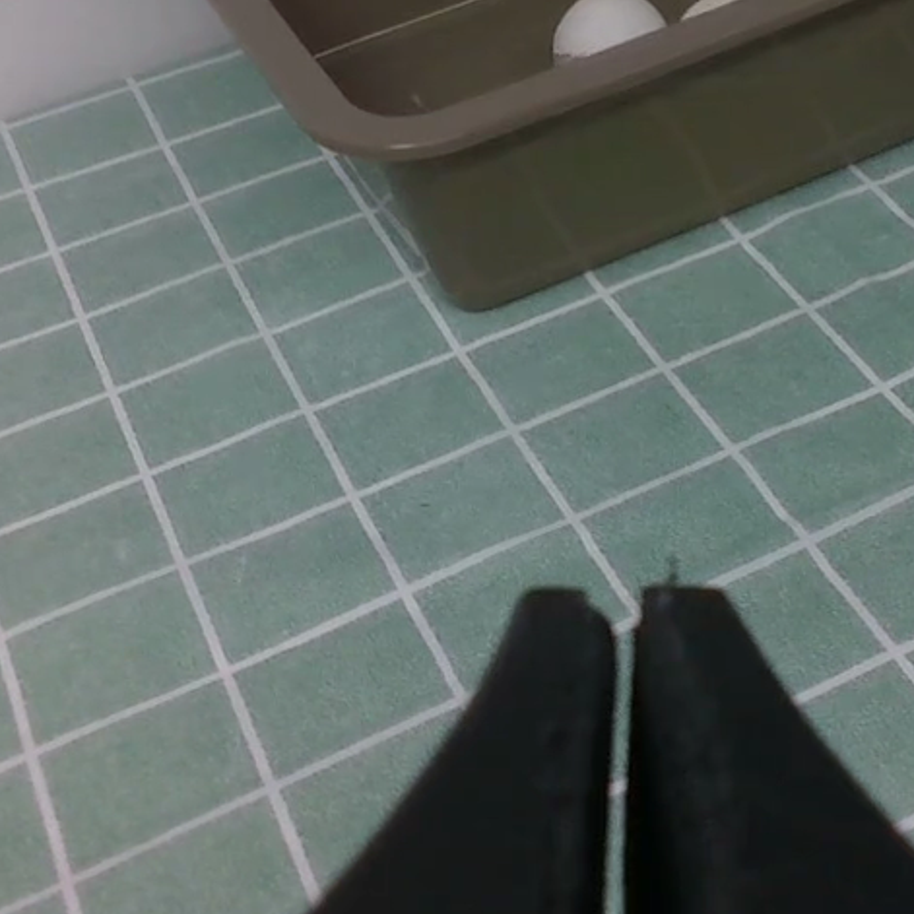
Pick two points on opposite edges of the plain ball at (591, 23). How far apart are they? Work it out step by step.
Real size: about 3.4 cm
Edges: (554, 36), (650, 4)
Size in the image = sqrt((650 - 554)^2 + (36 - 4)^2) = 101 px
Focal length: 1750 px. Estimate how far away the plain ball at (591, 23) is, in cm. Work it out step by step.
Depth = focal length * real size / size in the image = 1750 * 3.4 / 101 = 58.9 cm
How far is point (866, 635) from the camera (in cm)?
42.5
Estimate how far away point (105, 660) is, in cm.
44.6
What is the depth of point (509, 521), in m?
0.47
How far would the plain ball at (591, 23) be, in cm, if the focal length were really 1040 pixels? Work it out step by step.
Depth = focal length * real size / size in the image = 1040 * 3.4 / 101 = 35.0 cm
